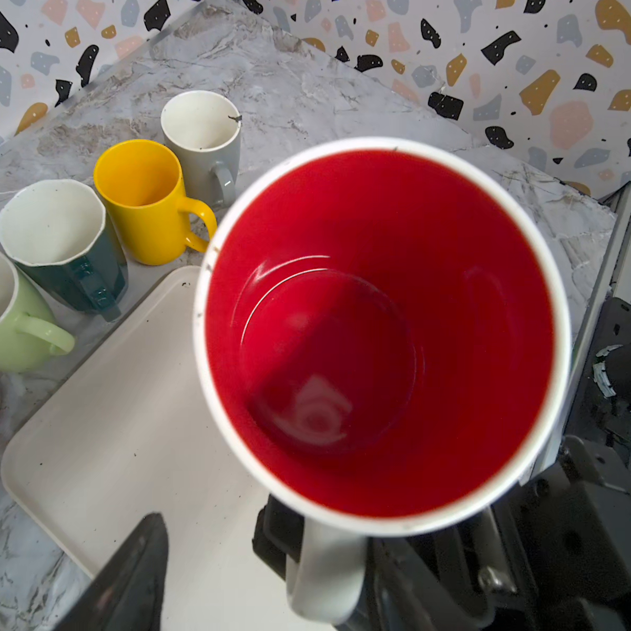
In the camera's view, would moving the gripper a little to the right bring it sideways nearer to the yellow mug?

No.

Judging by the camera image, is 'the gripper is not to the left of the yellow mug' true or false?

True.

